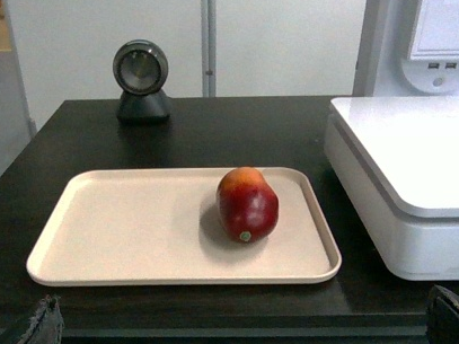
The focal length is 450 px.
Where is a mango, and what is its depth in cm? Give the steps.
Position in the image: (247, 205)
Edges: (219, 210), (277, 198)
Size in pixels = √((277 - 219)² + (210 - 198)²) = 59 px
Real size ≈ 6.1 cm
Distance = focal length · real size / size in pixels = 450 · 6.1 / 59 = 46.5 cm
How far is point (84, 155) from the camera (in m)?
0.679
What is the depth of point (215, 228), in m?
0.497
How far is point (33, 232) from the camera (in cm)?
50.4
